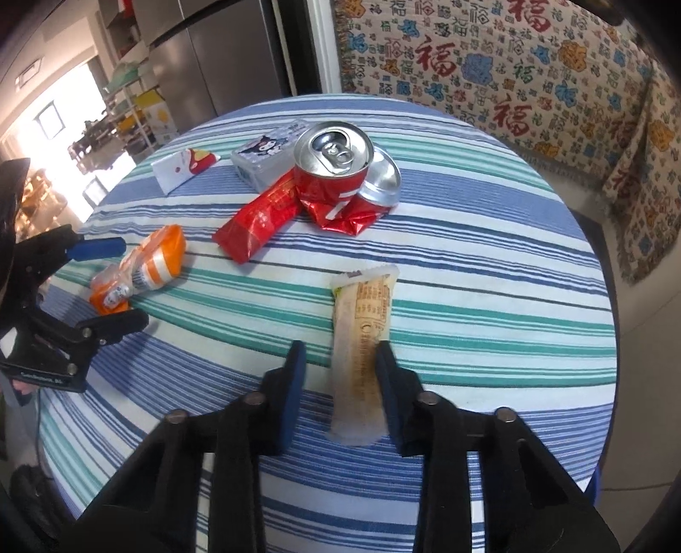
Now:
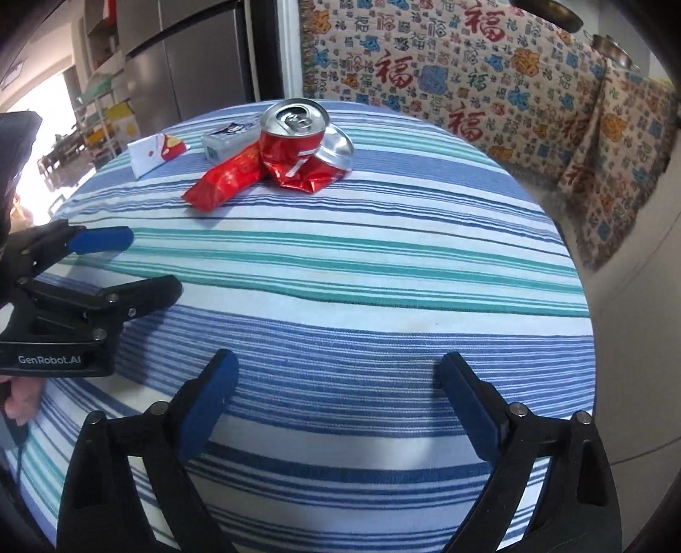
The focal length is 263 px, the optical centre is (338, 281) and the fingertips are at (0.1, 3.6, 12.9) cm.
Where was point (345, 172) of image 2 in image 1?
[390, 208]
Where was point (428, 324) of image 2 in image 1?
[459, 403]
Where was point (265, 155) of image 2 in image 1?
[302, 193]
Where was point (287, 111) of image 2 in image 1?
[324, 136]
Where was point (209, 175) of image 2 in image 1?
[241, 216]
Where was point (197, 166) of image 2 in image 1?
[228, 185]
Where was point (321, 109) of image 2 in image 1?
[362, 133]
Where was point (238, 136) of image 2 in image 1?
[271, 158]
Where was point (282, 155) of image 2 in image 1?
[321, 195]
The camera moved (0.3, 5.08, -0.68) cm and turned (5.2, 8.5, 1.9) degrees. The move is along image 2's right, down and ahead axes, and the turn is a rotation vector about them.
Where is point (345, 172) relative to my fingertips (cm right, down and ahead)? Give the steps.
Same point in image 1: (390, 208)
Lens distortion: too large to triangulate
Depth ≈ 20.0 cm
Right of the camera ≈ 0.6 cm
Down from the camera ≈ -8.9 cm
Offset = (right, down, depth) - fingertips = (0.6, -8.9, 20.0) - (0.1, 3.6, 12.9) = (0.5, -12.5, 7.1) cm
Between the fingers? no
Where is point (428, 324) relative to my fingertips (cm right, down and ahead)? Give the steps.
Same point in image 1: (459, 403)
Lens distortion: too large to triangulate
Depth ≈ 12.6 cm
Right of the camera ≈ 4.6 cm
Down from the camera ≈ 2.1 cm
Offset = (right, down, depth) - fingertips = (4.6, 2.1, 12.6) - (0.1, 3.6, 12.9) = (4.5, -1.5, -0.3) cm
Between the fingers? maybe
